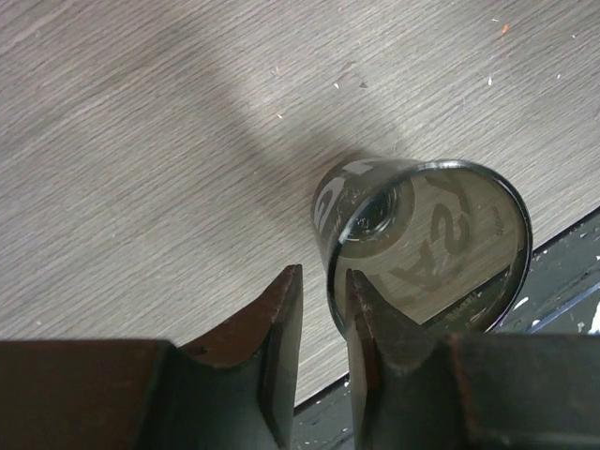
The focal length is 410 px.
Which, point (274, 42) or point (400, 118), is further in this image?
point (400, 118)

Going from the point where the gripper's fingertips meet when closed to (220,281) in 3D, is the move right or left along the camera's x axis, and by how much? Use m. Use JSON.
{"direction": "left", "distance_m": 0.054}

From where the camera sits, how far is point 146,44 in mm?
194

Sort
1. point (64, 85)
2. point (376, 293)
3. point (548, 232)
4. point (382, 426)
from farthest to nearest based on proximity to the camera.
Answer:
1. point (548, 232)
2. point (64, 85)
3. point (376, 293)
4. point (382, 426)

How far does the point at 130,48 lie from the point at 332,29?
0.098 metres

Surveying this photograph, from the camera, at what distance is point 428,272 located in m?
0.208

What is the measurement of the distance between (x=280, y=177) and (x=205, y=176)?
0.132ft

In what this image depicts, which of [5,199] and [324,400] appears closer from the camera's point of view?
[5,199]

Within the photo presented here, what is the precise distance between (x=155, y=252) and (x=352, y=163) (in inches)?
4.68

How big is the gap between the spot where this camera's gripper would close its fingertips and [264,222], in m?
0.092

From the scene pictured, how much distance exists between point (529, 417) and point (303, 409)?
28.2cm

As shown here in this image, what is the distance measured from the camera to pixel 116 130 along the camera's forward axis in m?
0.204

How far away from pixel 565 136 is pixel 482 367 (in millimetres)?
285

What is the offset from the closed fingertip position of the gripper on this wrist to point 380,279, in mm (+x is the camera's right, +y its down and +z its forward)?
(37, 12, 75)

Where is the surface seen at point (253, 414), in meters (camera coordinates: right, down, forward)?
(-0.008, 0.031, 0.067)

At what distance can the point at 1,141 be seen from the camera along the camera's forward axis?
0.196 meters

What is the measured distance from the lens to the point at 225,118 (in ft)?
0.695

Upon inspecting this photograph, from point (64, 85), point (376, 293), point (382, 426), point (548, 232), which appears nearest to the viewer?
point (382, 426)

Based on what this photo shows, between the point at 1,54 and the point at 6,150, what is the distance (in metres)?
0.042

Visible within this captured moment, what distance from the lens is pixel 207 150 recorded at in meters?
0.216

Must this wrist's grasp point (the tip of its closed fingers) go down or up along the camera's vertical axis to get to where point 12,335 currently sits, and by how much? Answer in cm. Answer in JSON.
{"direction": "down", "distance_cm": 4.1}

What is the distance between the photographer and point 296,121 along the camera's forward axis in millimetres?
219

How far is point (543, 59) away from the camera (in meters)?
0.235

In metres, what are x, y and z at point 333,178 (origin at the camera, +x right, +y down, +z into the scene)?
(0.018, -0.024, 0.213)

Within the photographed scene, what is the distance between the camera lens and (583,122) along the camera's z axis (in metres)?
0.256

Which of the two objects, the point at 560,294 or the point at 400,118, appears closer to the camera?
the point at 400,118

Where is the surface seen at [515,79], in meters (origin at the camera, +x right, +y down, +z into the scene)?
(0.130, -0.088, 0.236)
